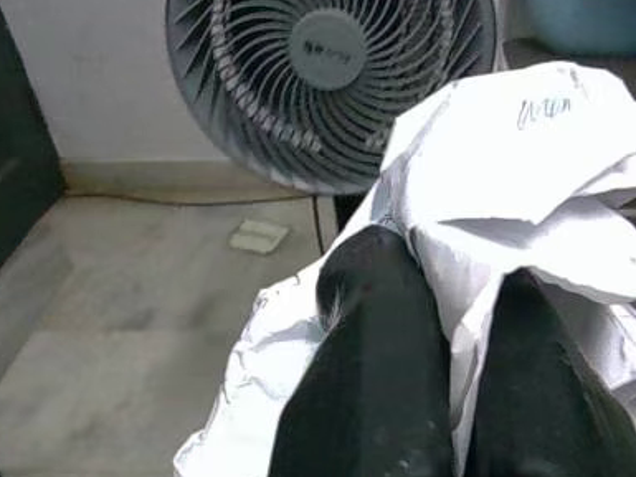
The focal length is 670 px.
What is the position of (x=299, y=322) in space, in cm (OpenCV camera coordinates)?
(-0.3, 1.4, 11.0)

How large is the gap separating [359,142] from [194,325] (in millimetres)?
762

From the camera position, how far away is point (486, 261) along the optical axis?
69 mm

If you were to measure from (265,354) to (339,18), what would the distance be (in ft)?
1.439

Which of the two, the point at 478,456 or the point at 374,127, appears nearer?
the point at 478,456

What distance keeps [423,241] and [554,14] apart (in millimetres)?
1151

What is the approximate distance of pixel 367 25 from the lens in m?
0.510

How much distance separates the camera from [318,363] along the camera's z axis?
65mm

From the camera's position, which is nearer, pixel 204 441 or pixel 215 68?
pixel 204 441

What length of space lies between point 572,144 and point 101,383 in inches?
46.01

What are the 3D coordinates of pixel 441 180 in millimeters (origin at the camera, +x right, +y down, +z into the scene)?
(15, -7, 81)

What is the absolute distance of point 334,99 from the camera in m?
0.544

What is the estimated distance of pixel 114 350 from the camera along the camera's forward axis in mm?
1213

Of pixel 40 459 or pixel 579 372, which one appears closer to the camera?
pixel 579 372

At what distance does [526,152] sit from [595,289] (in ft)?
0.061

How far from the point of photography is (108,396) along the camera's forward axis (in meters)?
1.130

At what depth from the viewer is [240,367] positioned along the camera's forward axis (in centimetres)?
11.1

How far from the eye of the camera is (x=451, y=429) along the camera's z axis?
0.060 meters

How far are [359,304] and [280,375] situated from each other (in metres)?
0.045

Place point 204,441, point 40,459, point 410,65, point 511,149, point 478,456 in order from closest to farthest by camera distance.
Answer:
1. point 478,456
2. point 511,149
3. point 204,441
4. point 410,65
5. point 40,459

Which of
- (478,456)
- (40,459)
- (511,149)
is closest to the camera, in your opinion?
(478,456)

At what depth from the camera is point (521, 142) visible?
0.083 m

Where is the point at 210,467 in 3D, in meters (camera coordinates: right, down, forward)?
(-0.016, 0.035, 0.105)
